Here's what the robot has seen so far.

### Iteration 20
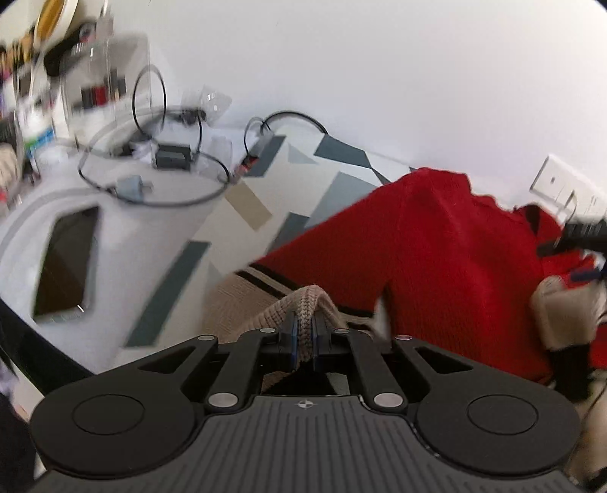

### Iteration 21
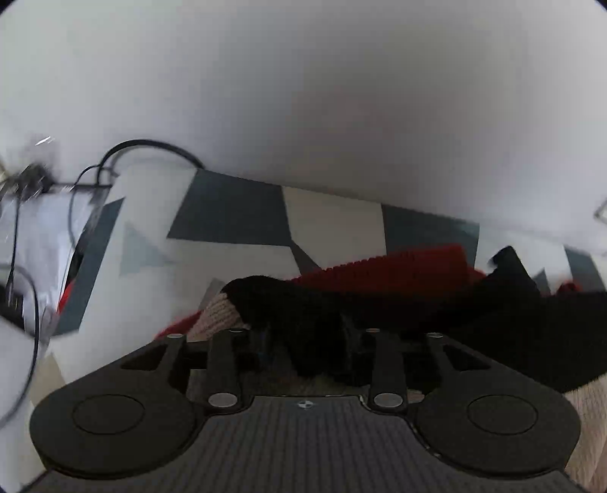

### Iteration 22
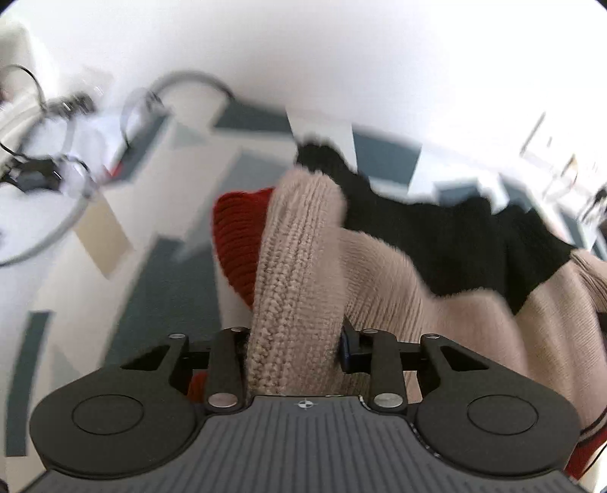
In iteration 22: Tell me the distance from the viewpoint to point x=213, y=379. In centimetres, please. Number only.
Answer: 6.8
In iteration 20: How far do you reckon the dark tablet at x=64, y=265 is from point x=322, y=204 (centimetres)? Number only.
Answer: 34.1

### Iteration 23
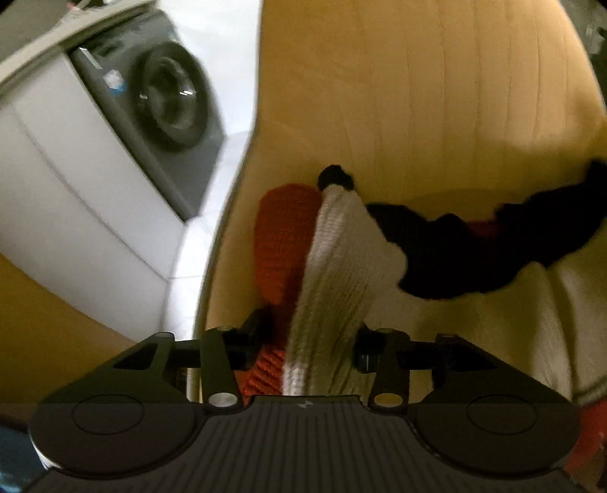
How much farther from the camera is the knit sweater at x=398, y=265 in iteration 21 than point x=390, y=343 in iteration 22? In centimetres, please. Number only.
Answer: 10.7
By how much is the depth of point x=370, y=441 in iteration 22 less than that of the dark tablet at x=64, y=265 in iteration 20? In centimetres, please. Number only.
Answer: 16.9
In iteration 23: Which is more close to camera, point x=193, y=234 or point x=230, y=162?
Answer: point x=193, y=234
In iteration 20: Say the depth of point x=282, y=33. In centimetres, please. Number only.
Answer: 40.2
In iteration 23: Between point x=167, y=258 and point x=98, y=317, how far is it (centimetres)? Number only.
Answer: 40.8
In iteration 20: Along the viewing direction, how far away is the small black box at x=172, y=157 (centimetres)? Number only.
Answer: 38.2
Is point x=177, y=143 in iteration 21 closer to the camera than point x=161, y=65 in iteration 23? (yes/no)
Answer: Yes
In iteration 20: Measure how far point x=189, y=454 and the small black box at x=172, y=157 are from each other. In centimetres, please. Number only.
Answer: 42.7
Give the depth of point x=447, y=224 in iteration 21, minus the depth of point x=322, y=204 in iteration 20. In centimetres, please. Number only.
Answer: -13.8
